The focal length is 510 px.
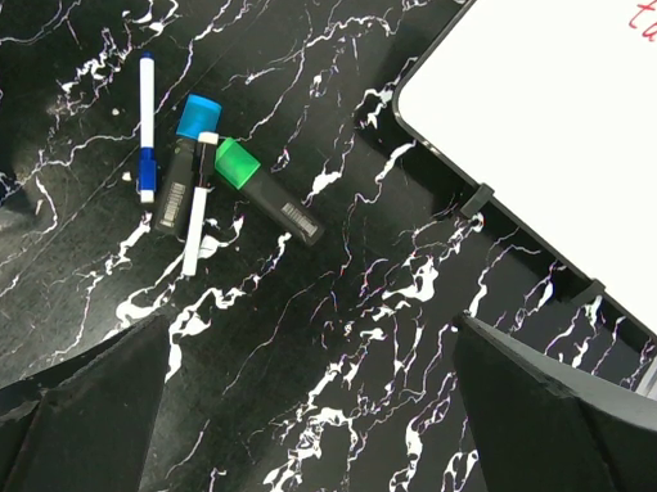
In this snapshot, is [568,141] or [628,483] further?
[568,141]

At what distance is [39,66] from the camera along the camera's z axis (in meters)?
0.361

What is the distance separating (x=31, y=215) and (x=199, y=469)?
0.230 meters

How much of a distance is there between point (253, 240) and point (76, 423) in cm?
31.5

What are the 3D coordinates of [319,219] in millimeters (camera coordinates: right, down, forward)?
(-8, -22, 420)

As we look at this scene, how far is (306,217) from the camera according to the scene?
403 mm

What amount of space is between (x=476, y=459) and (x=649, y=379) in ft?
0.712

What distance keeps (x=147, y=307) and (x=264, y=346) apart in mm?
96

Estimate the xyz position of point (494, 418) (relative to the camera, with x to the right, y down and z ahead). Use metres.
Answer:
(0.039, 0.041, 0.118)

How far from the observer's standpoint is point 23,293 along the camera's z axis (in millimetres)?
353

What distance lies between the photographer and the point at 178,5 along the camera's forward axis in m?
0.392

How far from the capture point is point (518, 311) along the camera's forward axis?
1.560 ft

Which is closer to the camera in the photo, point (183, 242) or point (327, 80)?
point (183, 242)

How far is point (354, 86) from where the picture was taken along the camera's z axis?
1.423 feet

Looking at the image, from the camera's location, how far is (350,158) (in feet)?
1.412

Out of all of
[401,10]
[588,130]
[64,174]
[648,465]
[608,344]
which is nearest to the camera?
[648,465]

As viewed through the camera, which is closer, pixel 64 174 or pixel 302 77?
pixel 64 174

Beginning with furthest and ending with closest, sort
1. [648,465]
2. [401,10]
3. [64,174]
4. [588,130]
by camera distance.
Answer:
[401,10] → [588,130] → [64,174] → [648,465]

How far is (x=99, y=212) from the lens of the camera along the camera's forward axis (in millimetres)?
370

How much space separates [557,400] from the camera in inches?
3.43

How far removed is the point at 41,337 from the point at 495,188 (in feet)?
1.227

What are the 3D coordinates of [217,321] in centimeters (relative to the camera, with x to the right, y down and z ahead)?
(-8.7, 6.0, 39.3)

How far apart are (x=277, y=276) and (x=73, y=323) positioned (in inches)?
6.14
